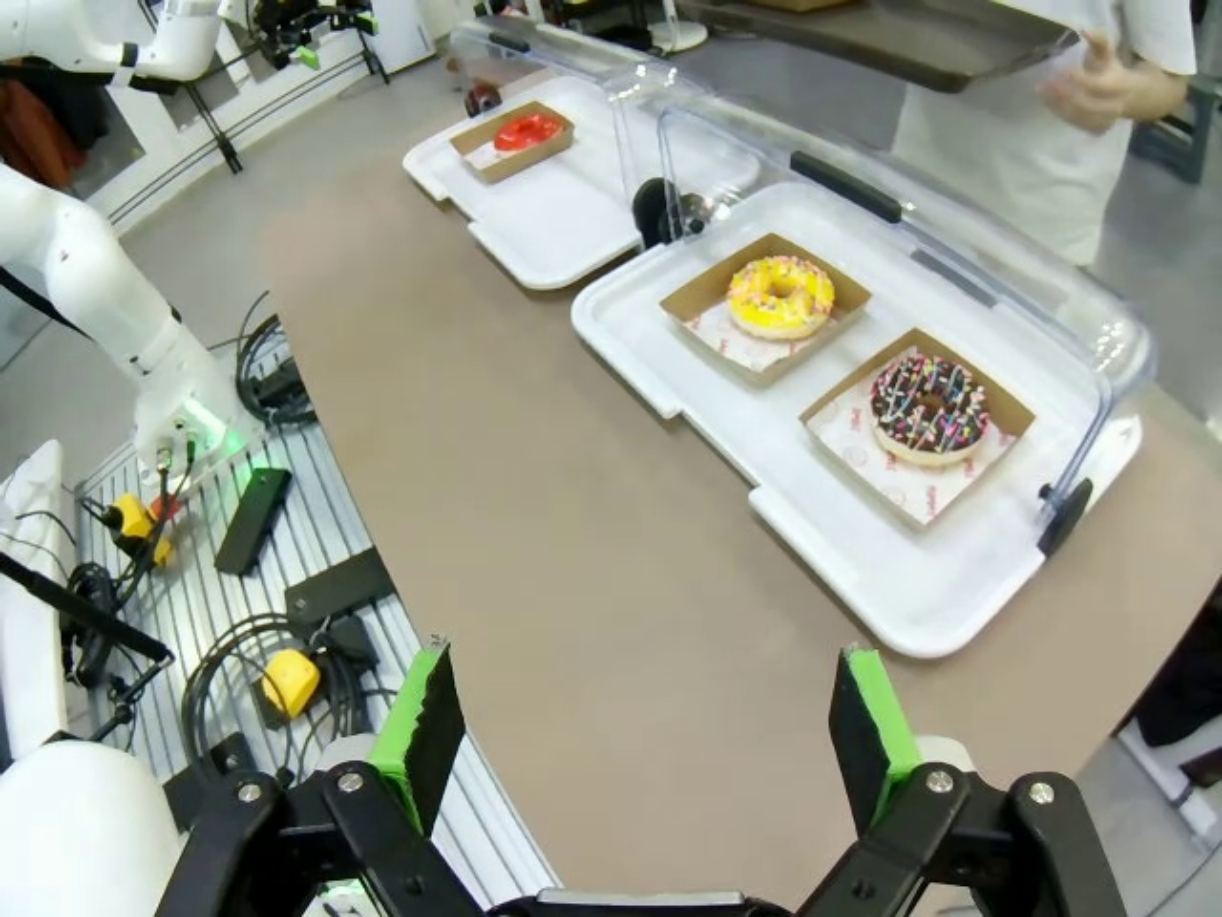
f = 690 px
Determine whether the yellow donut near <783, 297> is narrower than 6 in. Yes or no? Answer: Yes.
At what distance from the camera does the yellow donut near <783, 297> appear in inches? No need to be exact. Answer: 23 in.
Camera distance of the tray near <927, 587> in inches? No need to be exact. Answer: 17 in.
